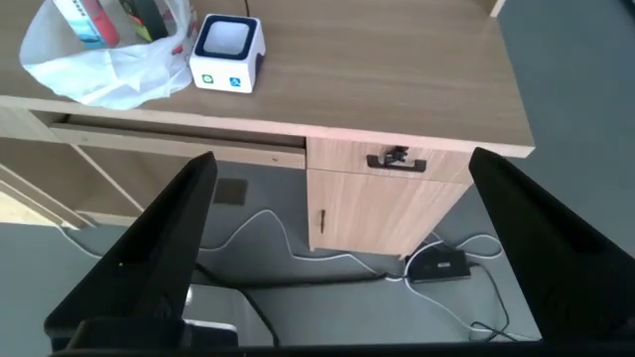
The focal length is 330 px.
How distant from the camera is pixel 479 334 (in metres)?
1.043

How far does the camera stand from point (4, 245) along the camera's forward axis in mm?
980

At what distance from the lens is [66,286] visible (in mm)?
934
